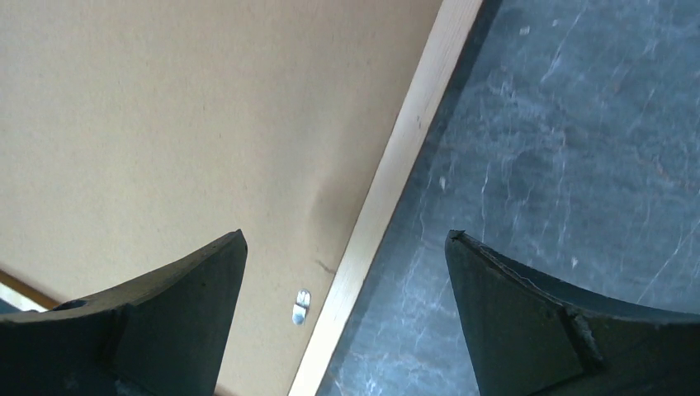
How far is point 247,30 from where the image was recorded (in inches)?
6.92

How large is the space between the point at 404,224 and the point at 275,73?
0.10m

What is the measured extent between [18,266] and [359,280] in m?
0.27

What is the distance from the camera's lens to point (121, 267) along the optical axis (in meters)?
0.24

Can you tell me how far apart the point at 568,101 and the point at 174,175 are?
0.21 meters

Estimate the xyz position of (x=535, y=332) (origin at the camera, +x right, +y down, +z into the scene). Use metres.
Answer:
(0.042, 0.030, 0.079)

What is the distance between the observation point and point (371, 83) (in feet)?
0.54

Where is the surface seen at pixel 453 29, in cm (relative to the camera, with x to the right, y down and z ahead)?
(4.2, -6.8, 14.2)

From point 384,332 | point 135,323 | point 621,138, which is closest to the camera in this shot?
point 135,323

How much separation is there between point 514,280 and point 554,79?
0.11m

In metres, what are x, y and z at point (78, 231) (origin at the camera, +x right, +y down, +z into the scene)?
(-0.187, 0.022, 0.244)

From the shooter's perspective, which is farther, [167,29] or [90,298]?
[167,29]

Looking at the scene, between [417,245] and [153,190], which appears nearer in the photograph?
[417,245]

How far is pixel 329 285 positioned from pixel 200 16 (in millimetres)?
157

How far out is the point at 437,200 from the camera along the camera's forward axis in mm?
180

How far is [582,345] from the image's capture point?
0.208ft

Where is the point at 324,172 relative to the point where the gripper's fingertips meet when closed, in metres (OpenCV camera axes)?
(-0.010, -0.031, 0.034)

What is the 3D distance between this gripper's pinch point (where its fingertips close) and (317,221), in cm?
4.5

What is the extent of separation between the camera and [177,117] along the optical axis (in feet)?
0.65

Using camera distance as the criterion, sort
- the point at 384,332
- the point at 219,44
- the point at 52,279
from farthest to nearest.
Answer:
1. the point at 52,279
2. the point at 384,332
3. the point at 219,44

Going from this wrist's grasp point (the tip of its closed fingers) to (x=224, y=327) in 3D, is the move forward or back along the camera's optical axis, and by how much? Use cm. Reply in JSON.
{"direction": "back", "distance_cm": 2.6}

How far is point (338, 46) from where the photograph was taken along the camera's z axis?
16.5 cm

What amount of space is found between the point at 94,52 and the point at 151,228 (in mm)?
108

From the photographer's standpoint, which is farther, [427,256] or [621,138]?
[427,256]

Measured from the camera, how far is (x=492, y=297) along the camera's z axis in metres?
0.10

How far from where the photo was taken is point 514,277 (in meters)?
0.09

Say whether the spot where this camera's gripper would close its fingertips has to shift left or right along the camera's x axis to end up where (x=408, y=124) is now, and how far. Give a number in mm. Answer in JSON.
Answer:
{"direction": "right", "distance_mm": 28}
